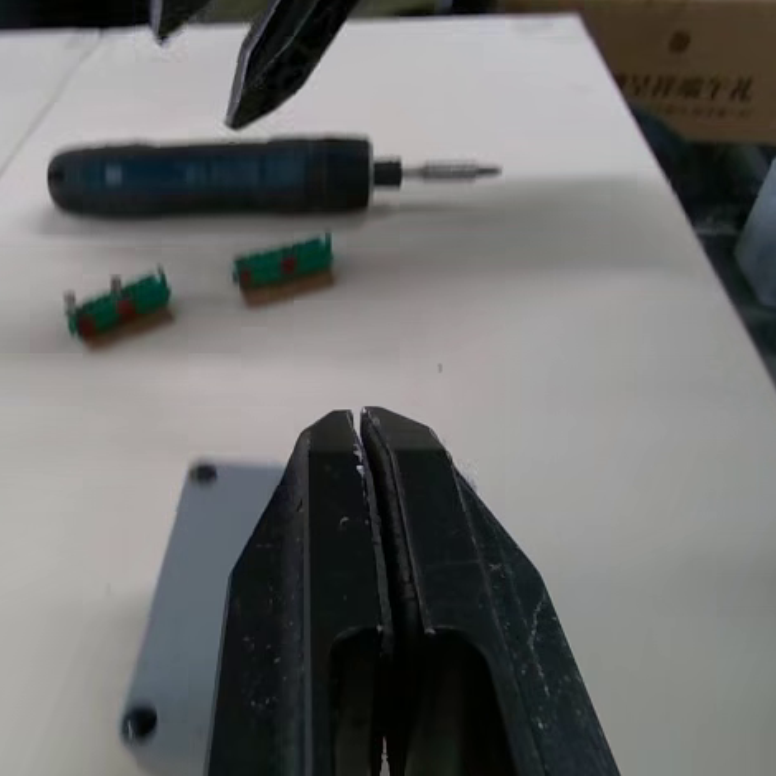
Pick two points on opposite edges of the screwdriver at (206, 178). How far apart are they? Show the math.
Physical span ≈ 24.2 cm
Edges: (48, 184), (499, 168)
Span in pixels = sqrt((499 - 48)^2 + (184 - 168)^2) = 451 px
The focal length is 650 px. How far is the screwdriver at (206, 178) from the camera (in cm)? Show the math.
Depth = focal length * physical span / span in pixels = 650 * 24.2 / 451 = 34.9 cm
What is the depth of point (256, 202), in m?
0.331
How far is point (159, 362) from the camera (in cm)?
28.4
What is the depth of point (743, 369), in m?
0.254
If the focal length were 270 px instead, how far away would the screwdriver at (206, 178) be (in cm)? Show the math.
Depth = focal length * physical span / span in pixels = 270 * 24.2 / 451 = 14.5 cm
